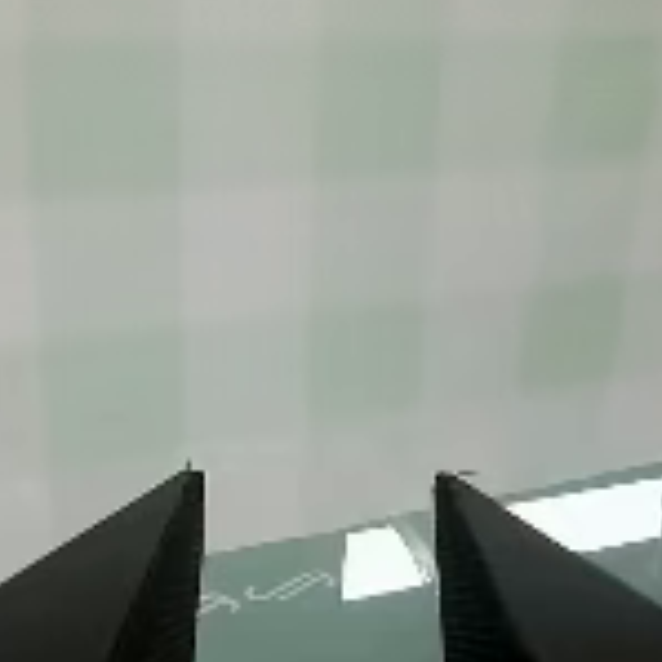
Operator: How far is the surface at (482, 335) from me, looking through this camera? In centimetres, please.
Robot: 35 centimetres
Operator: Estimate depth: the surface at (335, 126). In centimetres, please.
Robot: 31 centimetres
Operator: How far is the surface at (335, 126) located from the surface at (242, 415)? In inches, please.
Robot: 4 inches
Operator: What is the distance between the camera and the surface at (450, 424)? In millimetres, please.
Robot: 360 millimetres
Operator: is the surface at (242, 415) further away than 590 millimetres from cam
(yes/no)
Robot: no
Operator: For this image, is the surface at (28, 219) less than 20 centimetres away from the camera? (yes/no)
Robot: no
